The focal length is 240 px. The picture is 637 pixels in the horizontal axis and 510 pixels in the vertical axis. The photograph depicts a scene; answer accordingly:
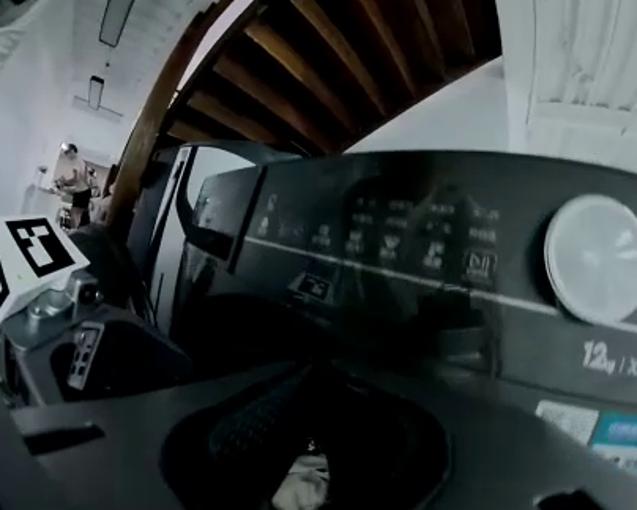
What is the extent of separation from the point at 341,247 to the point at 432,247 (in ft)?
0.21

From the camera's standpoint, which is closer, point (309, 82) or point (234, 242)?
point (234, 242)

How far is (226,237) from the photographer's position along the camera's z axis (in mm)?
268

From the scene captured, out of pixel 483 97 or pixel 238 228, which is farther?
pixel 483 97

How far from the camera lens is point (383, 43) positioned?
3.604 feet

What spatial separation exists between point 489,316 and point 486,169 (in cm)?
8.6

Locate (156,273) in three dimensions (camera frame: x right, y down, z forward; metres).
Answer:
(-0.505, 0.063, 0.656)

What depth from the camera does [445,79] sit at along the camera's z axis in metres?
1.38

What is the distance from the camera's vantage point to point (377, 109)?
5.212 ft

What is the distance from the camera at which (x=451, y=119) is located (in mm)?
1423

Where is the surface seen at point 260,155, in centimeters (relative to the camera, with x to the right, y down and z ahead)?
(-17.4, -30.0, 66.9)

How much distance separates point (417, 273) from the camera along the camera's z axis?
135 millimetres

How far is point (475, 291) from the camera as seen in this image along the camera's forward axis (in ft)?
0.38

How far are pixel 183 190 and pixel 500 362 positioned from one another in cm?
80.8

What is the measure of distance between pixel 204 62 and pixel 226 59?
0.423 ft

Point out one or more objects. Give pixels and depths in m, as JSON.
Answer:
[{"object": "wooden stair underside", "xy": [335, 26], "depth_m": 1.026}]

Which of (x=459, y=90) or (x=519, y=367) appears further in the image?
(x=459, y=90)

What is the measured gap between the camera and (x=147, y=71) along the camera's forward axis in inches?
85.64
